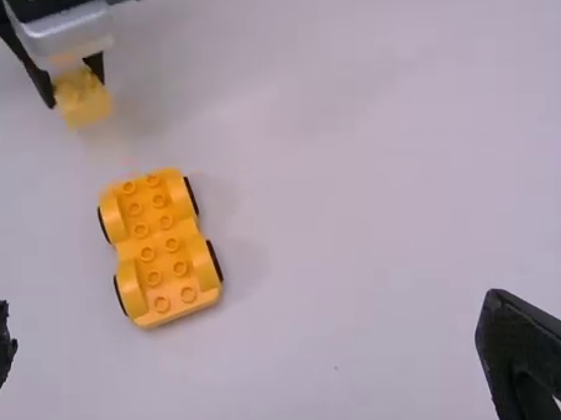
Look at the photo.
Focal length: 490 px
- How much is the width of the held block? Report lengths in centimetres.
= 3.4
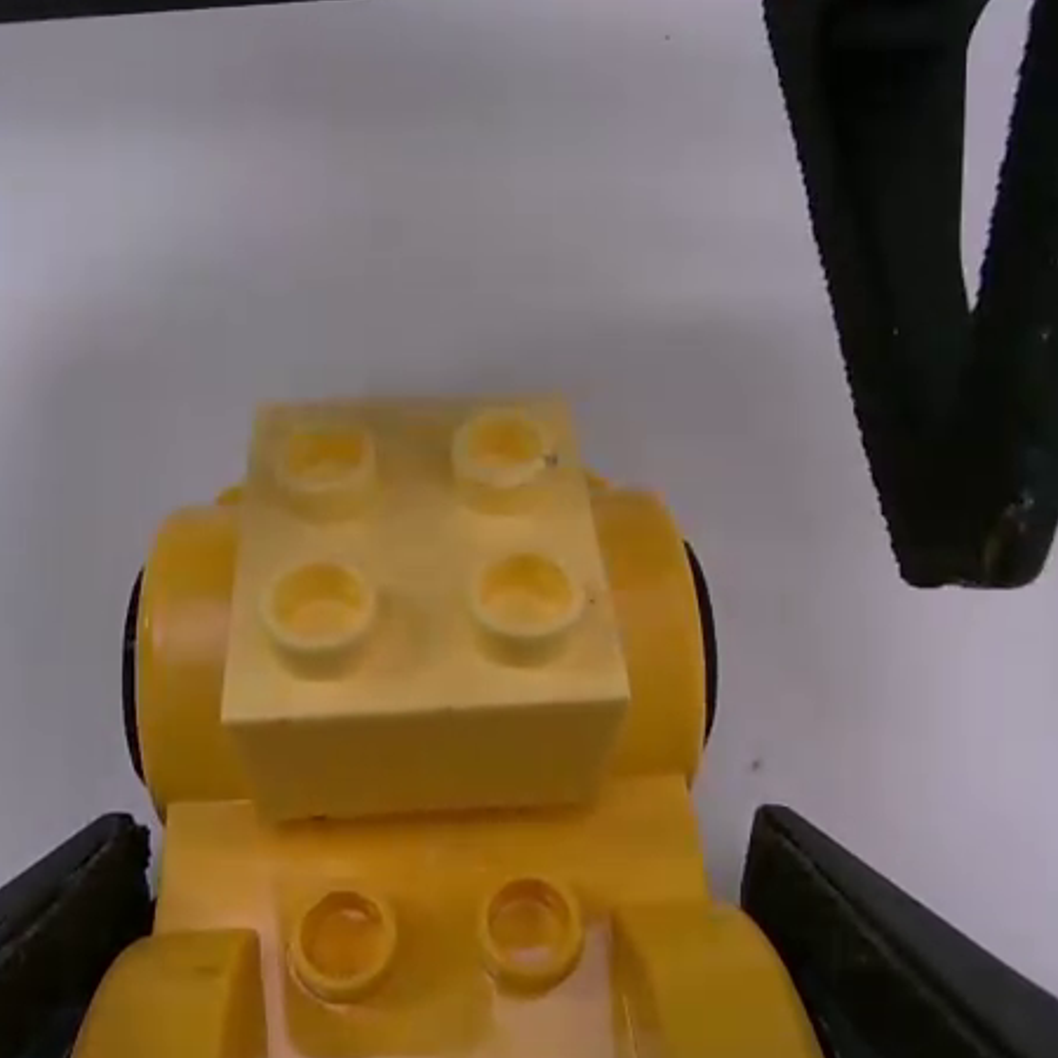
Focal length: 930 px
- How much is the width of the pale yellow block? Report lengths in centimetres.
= 3.2
